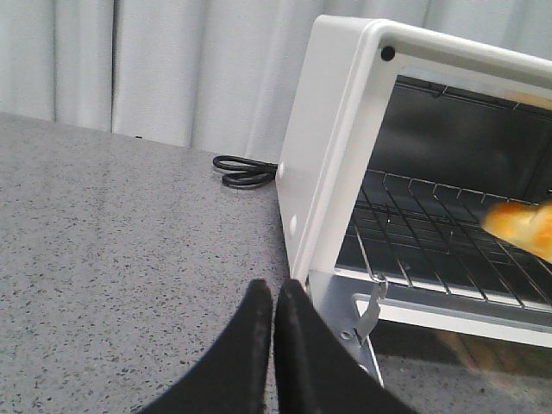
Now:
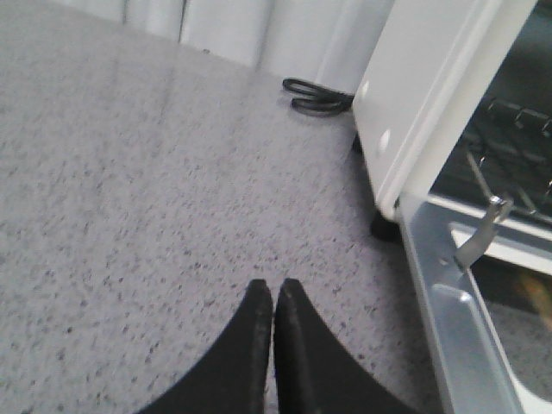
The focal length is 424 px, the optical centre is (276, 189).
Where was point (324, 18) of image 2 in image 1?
[245, 97]
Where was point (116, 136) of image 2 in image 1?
[47, 248]
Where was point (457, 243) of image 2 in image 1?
[359, 313]
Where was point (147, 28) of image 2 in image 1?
[78, 122]
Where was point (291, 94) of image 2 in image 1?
[222, 170]
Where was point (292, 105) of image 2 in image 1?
[223, 181]
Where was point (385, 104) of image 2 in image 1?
[294, 186]
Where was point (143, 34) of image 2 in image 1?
[75, 128]
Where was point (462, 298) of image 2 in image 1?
hidden
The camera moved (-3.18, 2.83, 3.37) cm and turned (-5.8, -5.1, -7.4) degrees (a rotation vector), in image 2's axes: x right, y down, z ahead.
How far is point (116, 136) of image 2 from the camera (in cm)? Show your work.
In image 1: (47, 248)
Lens distortion: small
With the camera's turn undone = (47, 248) rotated by (5.8, 5.1, 7.4) degrees = (92, 177)
Disparity in y = 177 - 136 = 41 px
Pixels from centre = 177 - 189 = -12 px
Depth = (focal length · move down - pixels from centre · move ahead) / disparity = (424 · 2.83 - (-12) · 3.37) / 41 = (1199.92 - (-40.44)) / 41 = 1240.36 / 41 = 30.3 cm
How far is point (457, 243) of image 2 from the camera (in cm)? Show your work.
In image 1: (359, 313)
Lens distortion: small
With the camera's turn undone = (359, 313) rotated by (5.8, 5.1, 7.4) degrees = (382, 282)
Disparity in x = 382 - 457 = -75 px
Pixels from centre = 382 - 276 = 106 px
Depth = (focal length · move right - pixels from centre · move ahead) / disparity = (424 · (-3.18) - 106 · 3.37) / (-75) = (-1348.32 - 357.22) / (-75) = -1705.54 / (-75) = 22.7 cm
